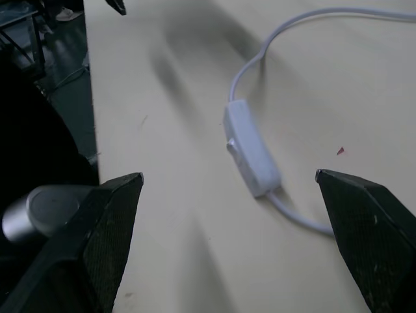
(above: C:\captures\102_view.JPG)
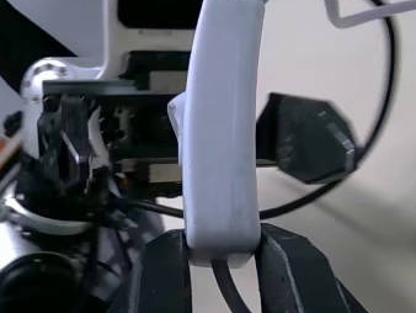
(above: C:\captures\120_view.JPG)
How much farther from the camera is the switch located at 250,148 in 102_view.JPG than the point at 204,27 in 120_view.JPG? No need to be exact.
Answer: 2 inches
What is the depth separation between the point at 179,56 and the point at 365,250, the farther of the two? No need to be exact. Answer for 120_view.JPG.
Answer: 3 inches
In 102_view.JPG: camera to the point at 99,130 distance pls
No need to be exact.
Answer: 9 inches
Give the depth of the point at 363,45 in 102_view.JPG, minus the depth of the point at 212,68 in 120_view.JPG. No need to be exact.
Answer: 5 inches
